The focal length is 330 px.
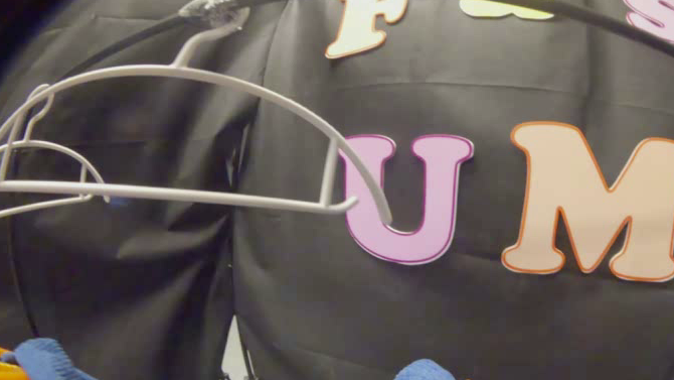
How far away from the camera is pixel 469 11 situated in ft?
1.957

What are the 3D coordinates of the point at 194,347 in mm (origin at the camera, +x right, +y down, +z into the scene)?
(-424, 428, 715)

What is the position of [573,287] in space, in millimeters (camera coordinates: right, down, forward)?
(406, 183, 419)

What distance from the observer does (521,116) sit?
487 millimetres

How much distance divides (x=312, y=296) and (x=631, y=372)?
0.728m

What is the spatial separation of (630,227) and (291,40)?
1006mm

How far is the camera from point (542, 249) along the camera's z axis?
0.454 m

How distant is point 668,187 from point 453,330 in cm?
51.7

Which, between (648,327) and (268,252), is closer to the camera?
(648,327)

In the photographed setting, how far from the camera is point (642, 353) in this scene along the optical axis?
0.312 meters

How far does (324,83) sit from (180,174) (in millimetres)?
420

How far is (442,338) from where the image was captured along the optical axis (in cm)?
53.6

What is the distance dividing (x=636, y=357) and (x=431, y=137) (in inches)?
25.19

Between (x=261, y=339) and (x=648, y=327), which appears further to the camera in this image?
(x=261, y=339)

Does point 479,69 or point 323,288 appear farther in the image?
point 323,288

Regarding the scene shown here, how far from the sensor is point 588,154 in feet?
1.342

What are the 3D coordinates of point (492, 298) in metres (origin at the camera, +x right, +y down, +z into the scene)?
(0.276, 0.221, 0.496)

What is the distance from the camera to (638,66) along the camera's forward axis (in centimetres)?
37.2

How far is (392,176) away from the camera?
62.0 cm

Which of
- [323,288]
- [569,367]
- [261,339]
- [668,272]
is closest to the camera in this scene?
[668,272]

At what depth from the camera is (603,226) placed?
0.396m

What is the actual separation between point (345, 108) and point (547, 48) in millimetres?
446

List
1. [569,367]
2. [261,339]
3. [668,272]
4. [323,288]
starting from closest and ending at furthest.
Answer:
[668,272] < [569,367] < [323,288] < [261,339]
